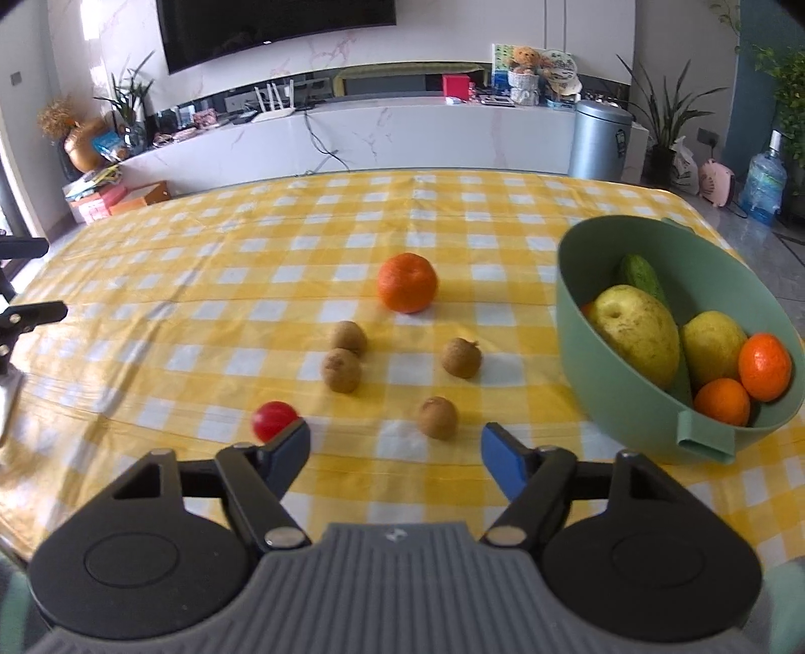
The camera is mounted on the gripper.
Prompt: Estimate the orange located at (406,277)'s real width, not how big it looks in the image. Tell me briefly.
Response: Maybe 4.6 centimeters.

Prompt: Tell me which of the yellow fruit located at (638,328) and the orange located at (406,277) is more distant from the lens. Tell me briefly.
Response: The more distant is the orange.

